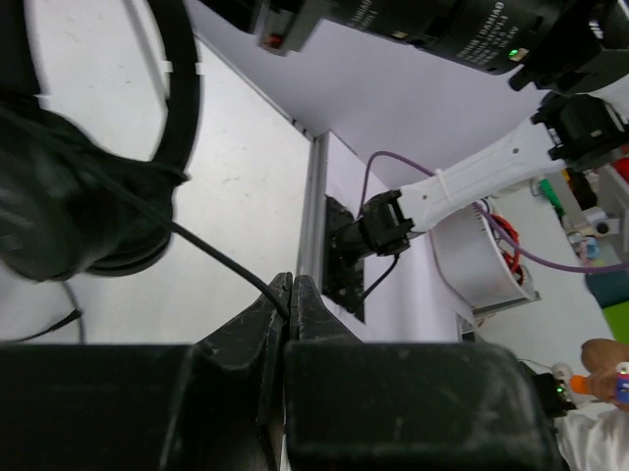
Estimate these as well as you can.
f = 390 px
distance camera to the surface at (184, 156) (mm): 243
the surface at (246, 166) distance from lens (mm): 559
the surface at (468, 324) depth (mm): 991
the surface at (205, 305) distance from viewpoint (mm): 409
range delta the surface at (247, 288) minus the surface at (320, 312) (mm): 363
distance from camera to the surface at (585, 252) (mm): 2305
